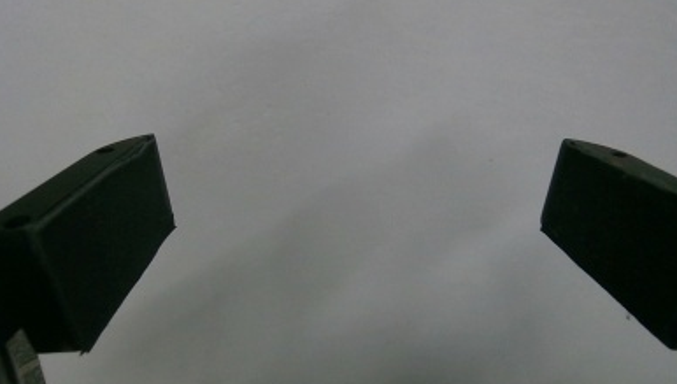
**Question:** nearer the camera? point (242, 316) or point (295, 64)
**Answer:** Point (242, 316).

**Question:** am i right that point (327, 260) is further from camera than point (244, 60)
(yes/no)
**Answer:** No.

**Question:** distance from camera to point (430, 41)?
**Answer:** 165 mm.

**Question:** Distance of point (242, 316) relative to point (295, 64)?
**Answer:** 102 mm.

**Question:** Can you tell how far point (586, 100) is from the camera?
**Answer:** 160 mm.

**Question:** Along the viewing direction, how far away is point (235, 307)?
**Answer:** 133 mm.

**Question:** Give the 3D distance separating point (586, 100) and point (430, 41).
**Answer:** 70 mm.

